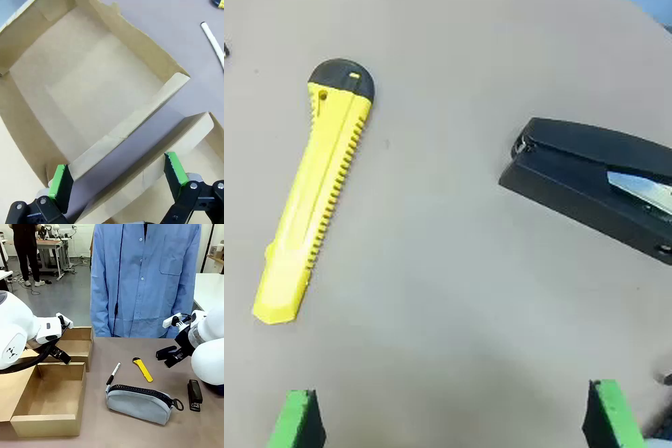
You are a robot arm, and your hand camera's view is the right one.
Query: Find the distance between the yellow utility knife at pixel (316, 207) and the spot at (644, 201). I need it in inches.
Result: 7.0 in
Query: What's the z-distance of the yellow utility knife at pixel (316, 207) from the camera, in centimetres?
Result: 23.9 cm
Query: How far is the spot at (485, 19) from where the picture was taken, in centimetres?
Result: 29.2 cm
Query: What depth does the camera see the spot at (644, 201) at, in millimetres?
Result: 258 mm
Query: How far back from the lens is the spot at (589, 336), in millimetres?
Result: 260 mm
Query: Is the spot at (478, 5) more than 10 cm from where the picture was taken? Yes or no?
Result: yes
